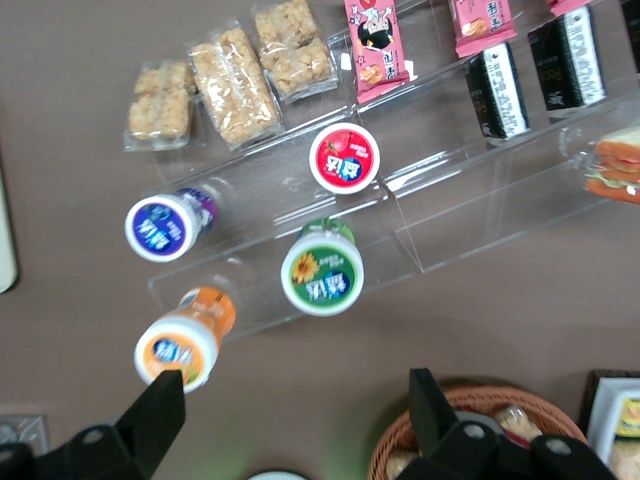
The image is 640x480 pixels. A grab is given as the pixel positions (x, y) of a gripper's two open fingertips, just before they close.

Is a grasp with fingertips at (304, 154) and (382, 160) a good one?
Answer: Yes

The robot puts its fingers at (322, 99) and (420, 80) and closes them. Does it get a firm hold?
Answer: No

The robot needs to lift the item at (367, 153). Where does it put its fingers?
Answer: [[299, 147], [387, 169]]

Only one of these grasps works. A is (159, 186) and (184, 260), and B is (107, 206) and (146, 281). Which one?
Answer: A

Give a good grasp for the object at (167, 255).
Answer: [[153, 184], [193, 260]]

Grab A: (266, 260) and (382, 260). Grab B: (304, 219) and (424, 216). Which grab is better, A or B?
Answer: A

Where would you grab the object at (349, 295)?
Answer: [[273, 258], [375, 266]]

